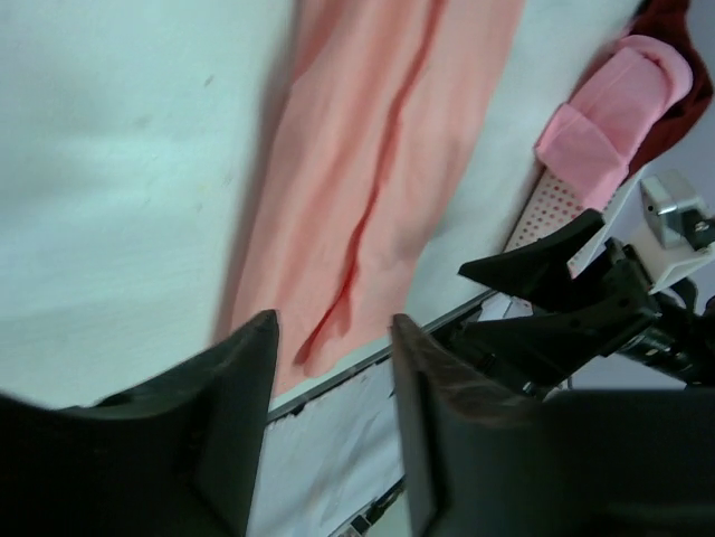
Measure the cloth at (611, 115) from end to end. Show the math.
Real size ~ 19.2 cm
Edges: (564, 181), (664, 43)
Size in pixels = sqrt((664 - 564)**2 + (181 - 43)**2) = 170 px
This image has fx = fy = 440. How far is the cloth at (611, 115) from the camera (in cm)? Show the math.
Distance from the camera = focal length * real size / size in pixels = 440 * 19.2 / 170 = 49.7 cm
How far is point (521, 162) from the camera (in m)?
0.50
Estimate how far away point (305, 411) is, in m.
0.40
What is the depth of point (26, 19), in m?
0.12
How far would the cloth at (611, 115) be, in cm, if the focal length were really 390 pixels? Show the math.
Distance from the camera = focal length * real size / size in pixels = 390 * 19.2 / 170 = 44.0 cm
